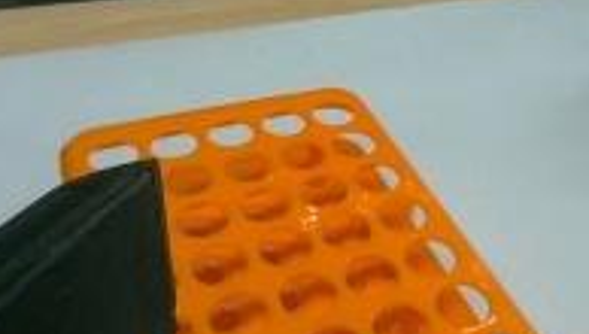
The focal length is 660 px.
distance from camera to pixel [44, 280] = 2.7 inches
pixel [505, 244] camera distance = 11.7 inches
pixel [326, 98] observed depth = 11.8 inches
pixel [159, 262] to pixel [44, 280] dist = 0.9 inches
